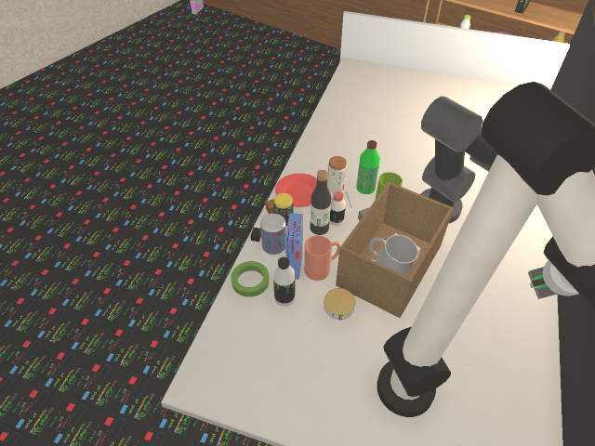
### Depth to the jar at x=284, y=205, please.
1.47 metres.

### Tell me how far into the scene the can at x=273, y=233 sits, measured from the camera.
1.39 metres.

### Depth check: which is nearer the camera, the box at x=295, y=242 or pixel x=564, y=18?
The box at x=295, y=242.

